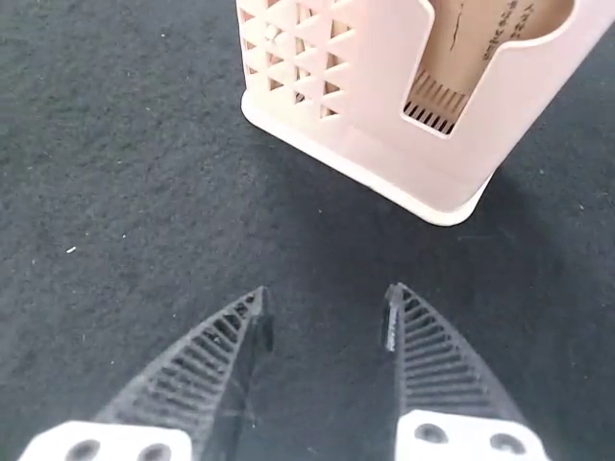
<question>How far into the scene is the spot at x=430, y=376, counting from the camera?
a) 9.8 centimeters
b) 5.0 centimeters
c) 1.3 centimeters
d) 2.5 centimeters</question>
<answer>a)</answer>
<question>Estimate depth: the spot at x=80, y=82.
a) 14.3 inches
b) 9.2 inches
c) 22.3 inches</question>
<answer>b)</answer>
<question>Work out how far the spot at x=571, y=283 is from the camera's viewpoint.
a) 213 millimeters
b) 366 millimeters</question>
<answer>a)</answer>
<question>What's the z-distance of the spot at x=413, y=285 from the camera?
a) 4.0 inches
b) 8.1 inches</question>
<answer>b)</answer>
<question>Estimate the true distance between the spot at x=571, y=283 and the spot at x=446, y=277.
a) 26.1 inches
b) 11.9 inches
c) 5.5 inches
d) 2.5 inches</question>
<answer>d)</answer>
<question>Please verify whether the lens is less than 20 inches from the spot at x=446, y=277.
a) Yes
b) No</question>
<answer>a)</answer>
